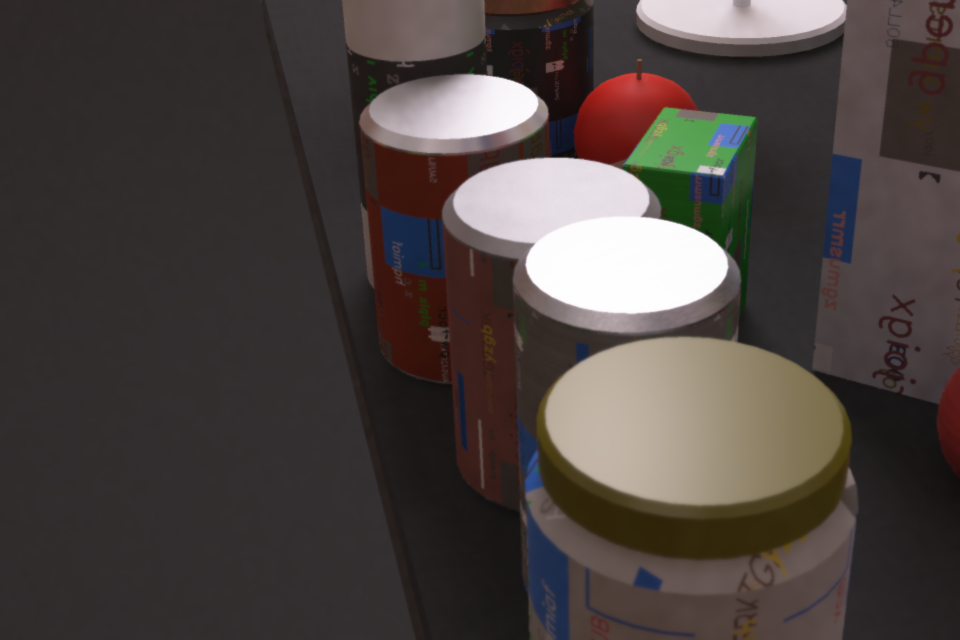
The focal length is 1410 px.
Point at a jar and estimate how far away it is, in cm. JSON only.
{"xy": [689, 498], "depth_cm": 29.6}
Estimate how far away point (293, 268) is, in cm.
246.2
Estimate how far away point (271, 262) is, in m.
2.484
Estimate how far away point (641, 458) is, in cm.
30.8
